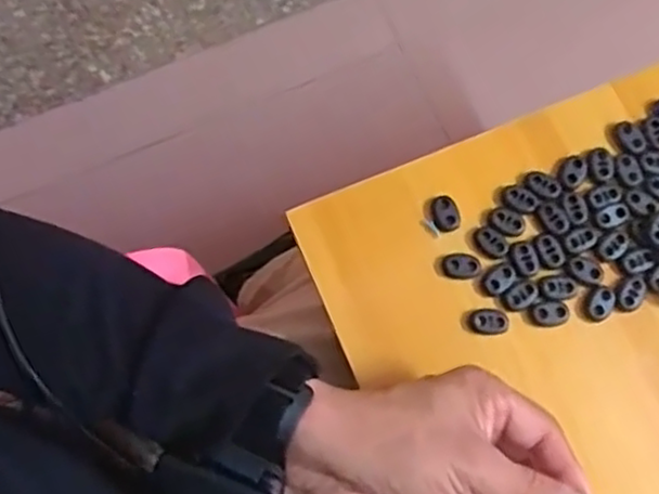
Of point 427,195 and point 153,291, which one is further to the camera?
point 427,195

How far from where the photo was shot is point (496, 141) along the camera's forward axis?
17.53 inches

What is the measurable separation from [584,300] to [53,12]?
2.820 feet

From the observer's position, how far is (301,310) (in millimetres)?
468

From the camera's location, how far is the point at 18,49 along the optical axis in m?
0.979

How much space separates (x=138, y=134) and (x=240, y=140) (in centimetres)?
13.6

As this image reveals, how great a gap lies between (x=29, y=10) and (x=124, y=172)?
0.266m

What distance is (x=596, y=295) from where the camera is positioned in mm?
425

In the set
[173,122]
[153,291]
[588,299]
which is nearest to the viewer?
[153,291]

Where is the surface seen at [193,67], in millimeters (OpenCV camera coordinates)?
(-182, -240, 972)

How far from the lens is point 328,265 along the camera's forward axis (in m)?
0.435

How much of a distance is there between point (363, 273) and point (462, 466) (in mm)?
138

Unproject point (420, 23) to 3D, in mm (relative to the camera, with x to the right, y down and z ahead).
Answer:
(124, -308, 1010)

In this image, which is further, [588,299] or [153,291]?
[588,299]

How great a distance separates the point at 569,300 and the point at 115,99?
715 mm

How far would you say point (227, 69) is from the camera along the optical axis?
975mm

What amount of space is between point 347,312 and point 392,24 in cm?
68.0

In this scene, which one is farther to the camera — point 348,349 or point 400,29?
point 400,29

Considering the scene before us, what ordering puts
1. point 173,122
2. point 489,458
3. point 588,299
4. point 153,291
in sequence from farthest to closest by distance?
1. point 173,122
2. point 588,299
3. point 153,291
4. point 489,458

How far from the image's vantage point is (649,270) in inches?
16.88

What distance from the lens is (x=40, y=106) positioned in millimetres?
971

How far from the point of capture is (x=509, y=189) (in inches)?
17.29

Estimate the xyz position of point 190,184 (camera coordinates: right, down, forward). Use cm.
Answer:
(-19.1, -8.6, 100.0)
